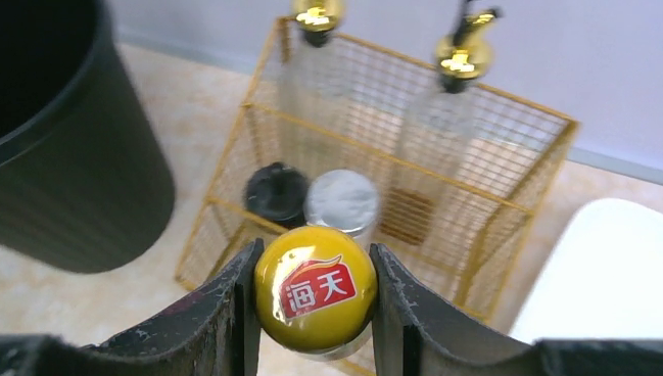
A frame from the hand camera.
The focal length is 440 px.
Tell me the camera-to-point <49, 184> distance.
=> 33.2 cm
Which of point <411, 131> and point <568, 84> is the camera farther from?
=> point <568, 84>
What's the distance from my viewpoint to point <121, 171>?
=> 39.8 cm
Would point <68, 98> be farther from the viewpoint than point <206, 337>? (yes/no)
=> yes
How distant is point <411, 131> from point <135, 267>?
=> 36.6 cm
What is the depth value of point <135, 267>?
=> 51.6 cm
